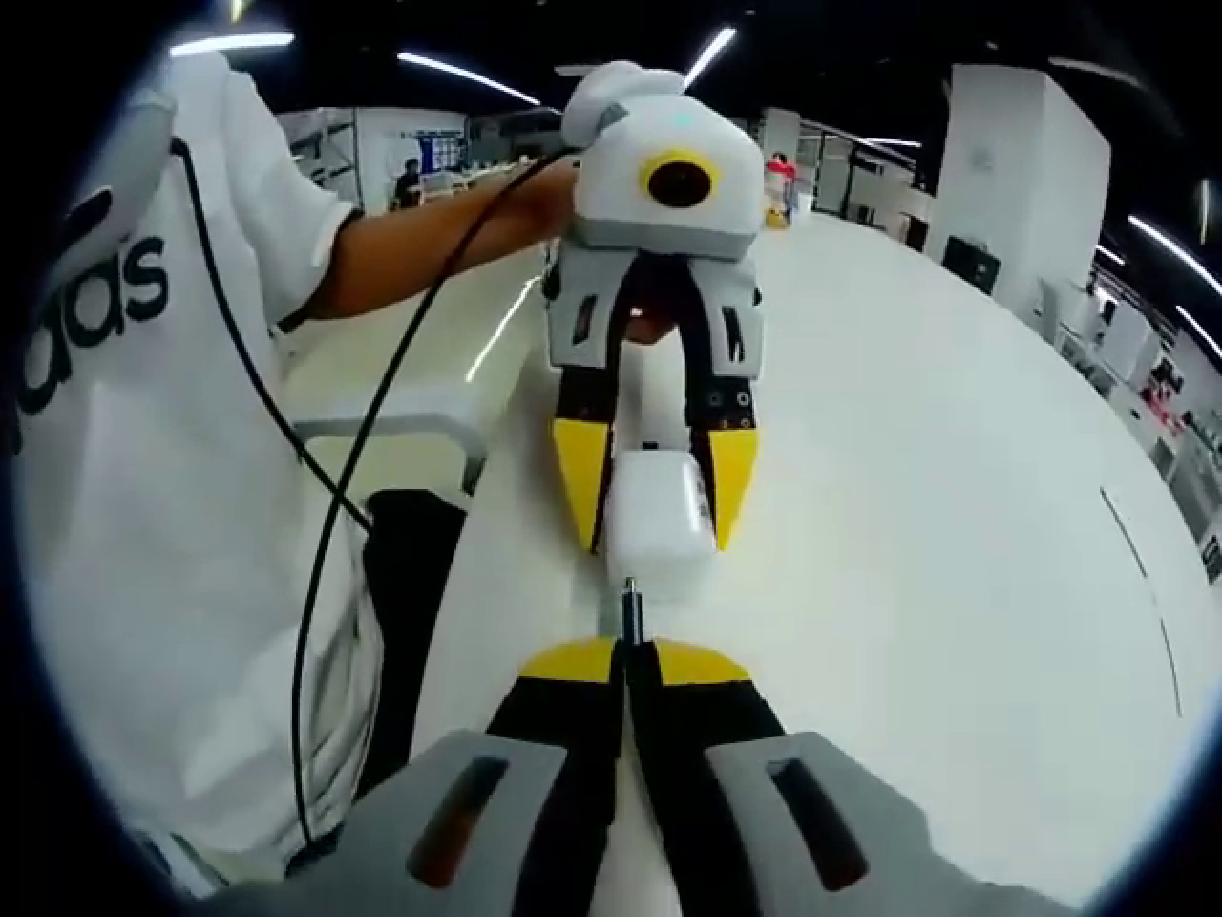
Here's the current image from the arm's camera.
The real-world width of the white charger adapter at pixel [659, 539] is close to 37 mm.
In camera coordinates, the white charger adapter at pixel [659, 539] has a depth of 134 mm.
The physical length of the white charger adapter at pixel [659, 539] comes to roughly 57 mm.
